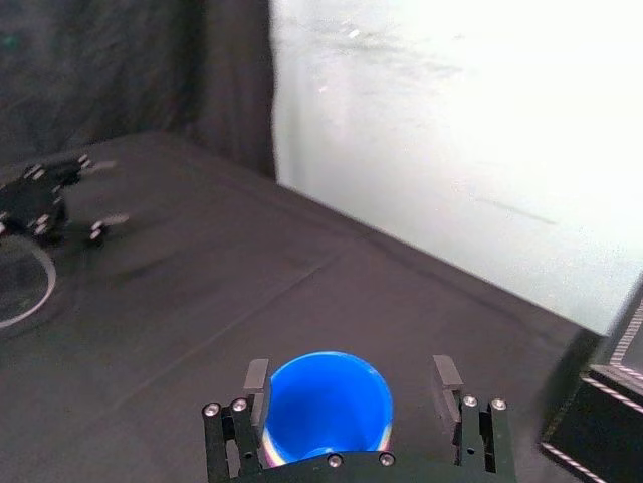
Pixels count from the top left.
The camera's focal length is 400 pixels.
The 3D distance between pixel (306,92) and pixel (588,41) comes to 53.8 cm.
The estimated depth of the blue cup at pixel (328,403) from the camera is 24.0 cm.
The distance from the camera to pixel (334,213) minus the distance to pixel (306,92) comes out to -32.2 cm.
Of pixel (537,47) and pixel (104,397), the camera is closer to pixel (104,397).
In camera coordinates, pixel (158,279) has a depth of 43.6 cm.
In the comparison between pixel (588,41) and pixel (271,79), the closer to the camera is pixel (588,41).
